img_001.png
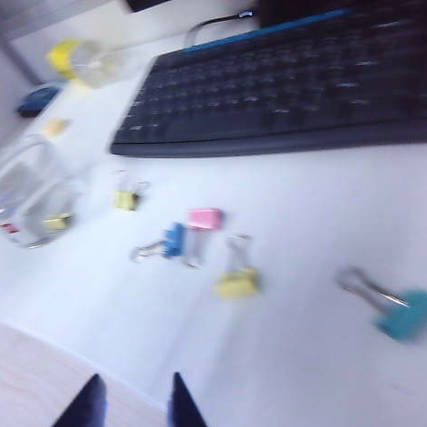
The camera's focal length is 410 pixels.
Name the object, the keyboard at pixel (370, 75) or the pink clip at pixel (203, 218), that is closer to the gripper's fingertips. the pink clip
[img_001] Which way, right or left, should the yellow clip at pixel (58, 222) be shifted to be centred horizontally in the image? right
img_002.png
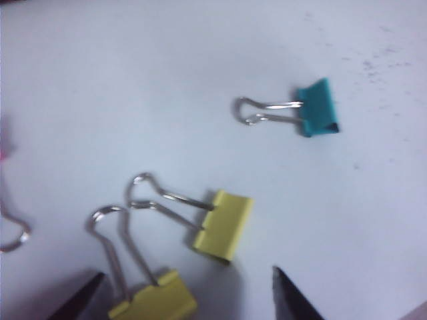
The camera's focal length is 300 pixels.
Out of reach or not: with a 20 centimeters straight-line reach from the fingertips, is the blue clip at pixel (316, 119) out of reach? no
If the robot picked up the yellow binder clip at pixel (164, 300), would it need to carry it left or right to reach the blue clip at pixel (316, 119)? right
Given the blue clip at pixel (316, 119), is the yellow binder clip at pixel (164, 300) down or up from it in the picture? down
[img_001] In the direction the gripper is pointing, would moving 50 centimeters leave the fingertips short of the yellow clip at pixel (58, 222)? no
